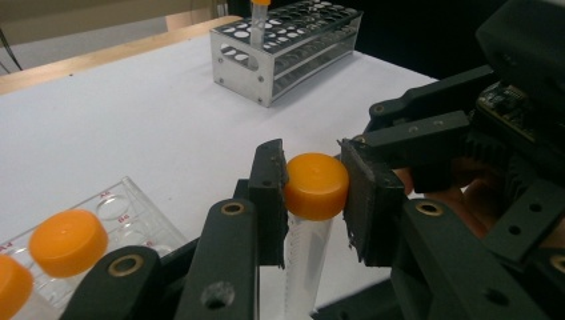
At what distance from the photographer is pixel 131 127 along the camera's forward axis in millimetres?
330

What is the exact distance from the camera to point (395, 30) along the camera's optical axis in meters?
0.957

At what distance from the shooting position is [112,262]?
6.0 centimetres

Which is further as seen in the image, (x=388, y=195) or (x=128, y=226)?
(x=128, y=226)

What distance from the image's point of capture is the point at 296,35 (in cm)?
37.3

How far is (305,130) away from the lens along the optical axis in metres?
0.350

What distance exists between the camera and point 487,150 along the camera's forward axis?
4.60 inches

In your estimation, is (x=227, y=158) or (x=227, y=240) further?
(x=227, y=158)

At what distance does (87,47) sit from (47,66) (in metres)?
1.919

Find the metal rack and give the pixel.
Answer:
[287, 46]

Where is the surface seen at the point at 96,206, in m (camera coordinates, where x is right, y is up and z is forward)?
(-0.108, -0.027, 0.167)

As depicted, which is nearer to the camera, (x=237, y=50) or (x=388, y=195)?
(x=388, y=195)

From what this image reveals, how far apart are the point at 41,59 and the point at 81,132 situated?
203.0 centimetres

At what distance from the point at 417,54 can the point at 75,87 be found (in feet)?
3.108

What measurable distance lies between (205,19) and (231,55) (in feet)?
5.244

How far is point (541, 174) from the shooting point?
97 mm

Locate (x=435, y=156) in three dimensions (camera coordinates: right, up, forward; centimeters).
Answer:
(6.9, 0.2, 13.1)

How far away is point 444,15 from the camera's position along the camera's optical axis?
84.9cm
